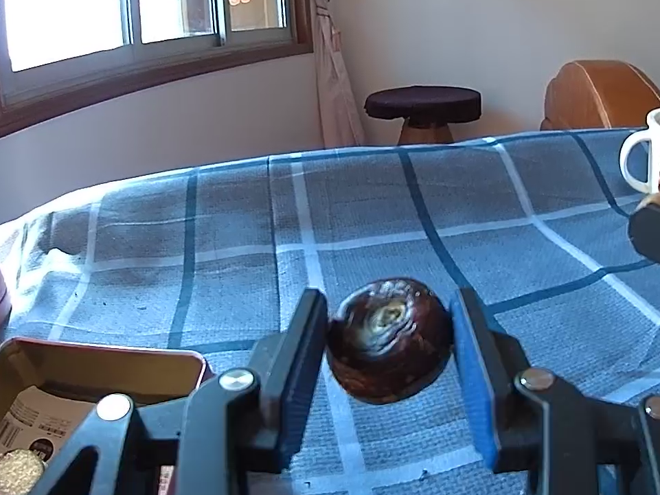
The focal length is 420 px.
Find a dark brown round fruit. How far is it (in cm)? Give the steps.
Position in the image: (389, 336)
Edge pixels: (335, 377), (441, 304)
Size in the image = √((441 - 335)² + (377 - 304)²) = 129 px
Real size ≈ 3.7 cm
Depth = focal length · real size / size in the image = 420 · 3.7 / 129 = 12.0 cm
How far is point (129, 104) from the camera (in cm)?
115.6
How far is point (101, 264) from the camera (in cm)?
30.7
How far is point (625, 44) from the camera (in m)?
2.08
